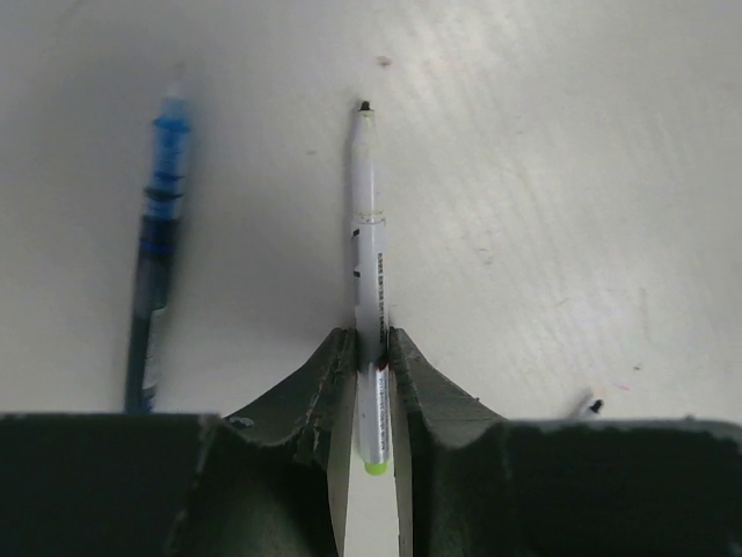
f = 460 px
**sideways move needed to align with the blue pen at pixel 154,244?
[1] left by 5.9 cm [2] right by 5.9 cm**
1

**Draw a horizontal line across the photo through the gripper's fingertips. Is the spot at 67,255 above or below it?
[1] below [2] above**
2

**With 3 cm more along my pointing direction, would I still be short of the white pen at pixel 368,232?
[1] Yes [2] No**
2

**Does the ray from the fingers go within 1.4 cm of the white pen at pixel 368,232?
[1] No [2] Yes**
1

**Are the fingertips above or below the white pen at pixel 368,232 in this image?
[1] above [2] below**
2

